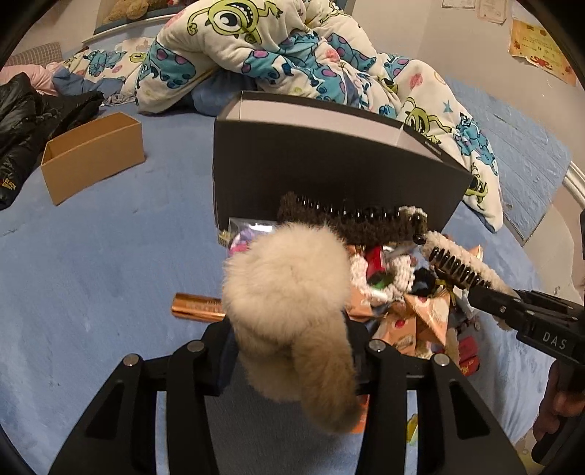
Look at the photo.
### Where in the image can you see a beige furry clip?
(289, 292)

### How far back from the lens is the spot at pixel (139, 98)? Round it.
~19 inches

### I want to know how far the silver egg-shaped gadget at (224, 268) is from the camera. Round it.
I don't see any silver egg-shaped gadget in this image.

